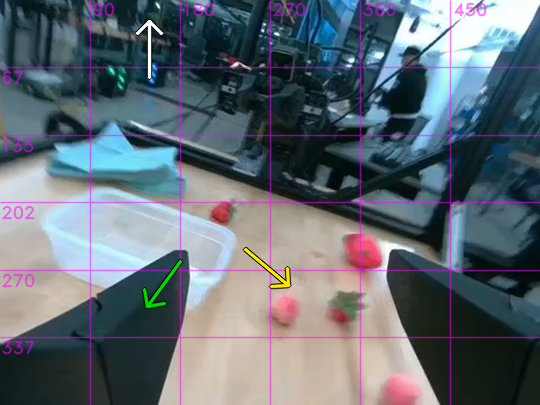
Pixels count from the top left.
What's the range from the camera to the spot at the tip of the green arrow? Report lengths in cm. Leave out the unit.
7.4
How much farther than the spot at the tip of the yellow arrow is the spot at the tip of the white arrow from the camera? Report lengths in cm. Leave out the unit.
328.8
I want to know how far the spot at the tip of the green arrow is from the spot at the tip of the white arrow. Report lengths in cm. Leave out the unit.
431.2
